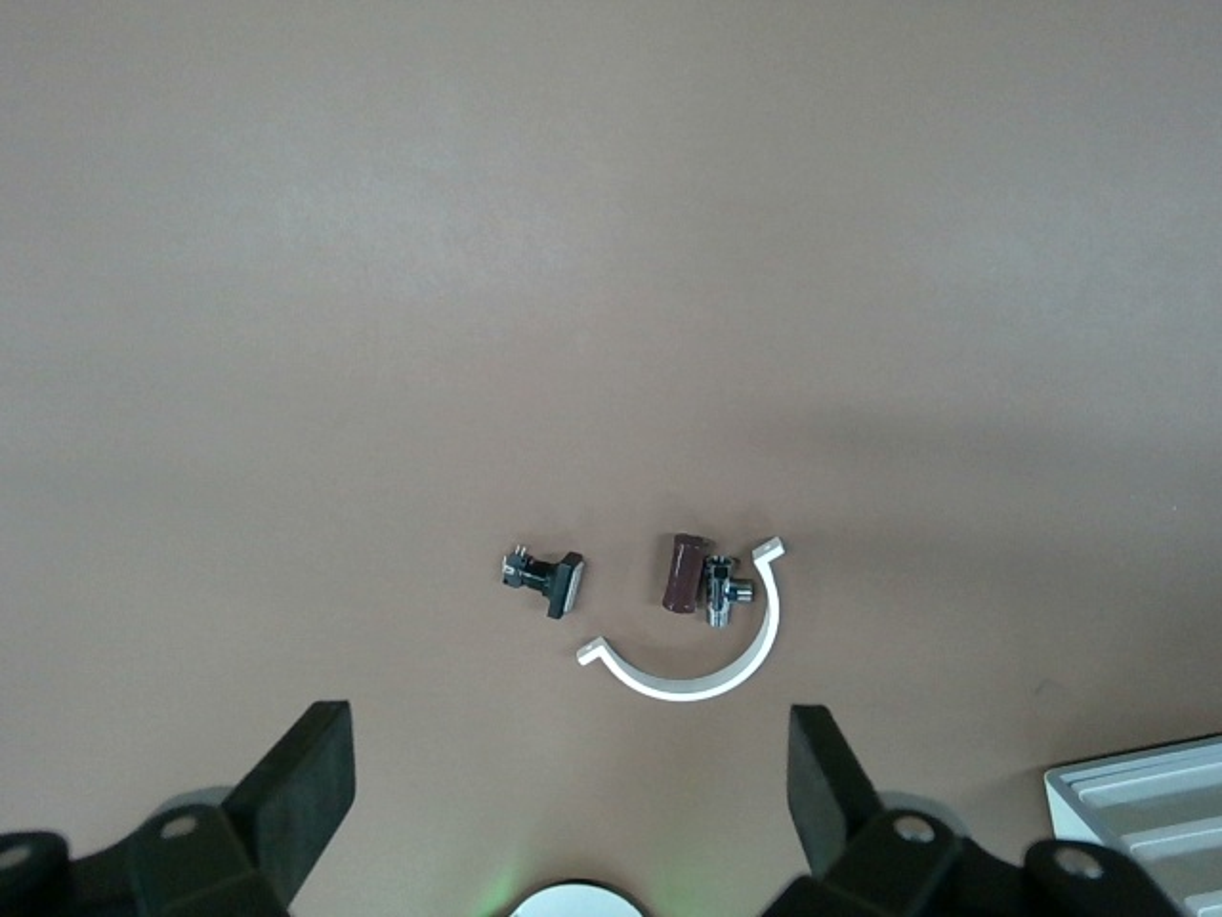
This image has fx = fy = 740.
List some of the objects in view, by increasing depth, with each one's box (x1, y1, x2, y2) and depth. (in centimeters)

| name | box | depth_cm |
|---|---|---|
| dark brown cylinder | [663, 533, 712, 613] | 61.2 |
| black metal fitting | [502, 544, 584, 619] | 61.8 |
| black metal fitting | [705, 556, 754, 629] | 62.0 |
| white curved plastic strip | [577, 537, 785, 701] | 63.8 |

